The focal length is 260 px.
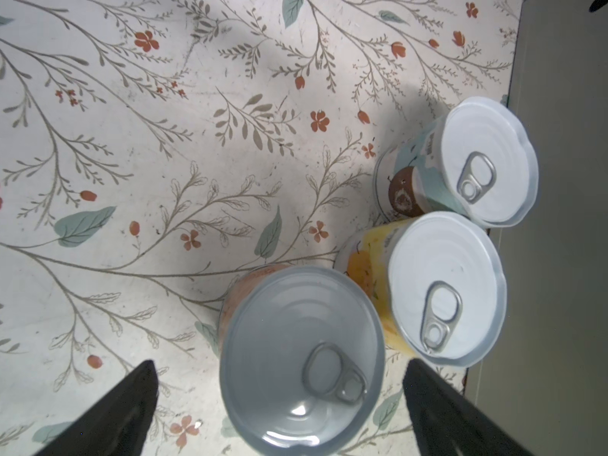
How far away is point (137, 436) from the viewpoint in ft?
0.254

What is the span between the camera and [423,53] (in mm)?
243

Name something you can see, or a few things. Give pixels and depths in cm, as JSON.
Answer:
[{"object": "pink-orange can", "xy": [302, 315], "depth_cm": 11.2}, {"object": "teal-white can", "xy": [488, 162], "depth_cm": 16.4}, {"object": "yellow can", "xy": [444, 288], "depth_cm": 14.1}]

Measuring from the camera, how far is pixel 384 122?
21.9cm

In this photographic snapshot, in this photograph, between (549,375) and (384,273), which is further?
(549,375)

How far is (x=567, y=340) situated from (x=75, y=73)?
0.336 metres

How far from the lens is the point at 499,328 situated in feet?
0.485

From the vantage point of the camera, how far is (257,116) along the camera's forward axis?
7.14 inches

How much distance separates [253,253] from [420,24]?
0.249 m

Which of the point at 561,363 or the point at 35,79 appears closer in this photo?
the point at 35,79

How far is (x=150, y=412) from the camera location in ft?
0.281

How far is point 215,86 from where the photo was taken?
0.173 m

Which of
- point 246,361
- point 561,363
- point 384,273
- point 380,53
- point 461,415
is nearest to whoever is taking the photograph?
point 461,415

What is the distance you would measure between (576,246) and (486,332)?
9.5 centimetres

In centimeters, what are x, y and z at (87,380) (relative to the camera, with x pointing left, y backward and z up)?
(11.8, -12.9, -7.8)

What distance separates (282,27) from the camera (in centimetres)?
19.7

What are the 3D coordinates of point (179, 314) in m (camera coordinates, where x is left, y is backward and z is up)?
(0.076, -0.149, -0.049)
